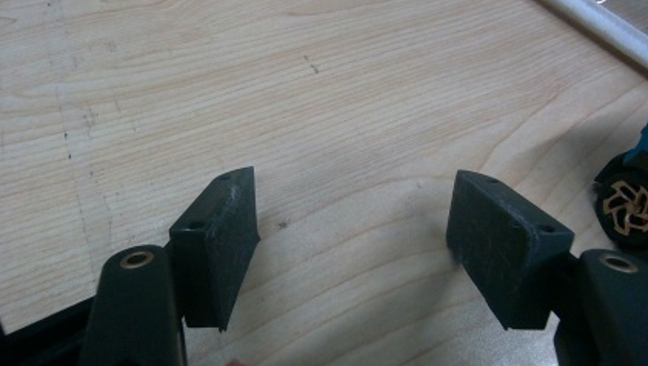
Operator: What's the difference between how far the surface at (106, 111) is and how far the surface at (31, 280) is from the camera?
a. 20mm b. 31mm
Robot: b
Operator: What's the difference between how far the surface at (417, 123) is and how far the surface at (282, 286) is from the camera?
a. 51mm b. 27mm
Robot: b
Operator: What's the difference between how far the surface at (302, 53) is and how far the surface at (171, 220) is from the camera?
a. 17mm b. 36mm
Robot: b
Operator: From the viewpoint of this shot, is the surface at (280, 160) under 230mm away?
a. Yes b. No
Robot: a
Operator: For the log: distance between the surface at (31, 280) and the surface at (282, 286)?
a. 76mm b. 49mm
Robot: a
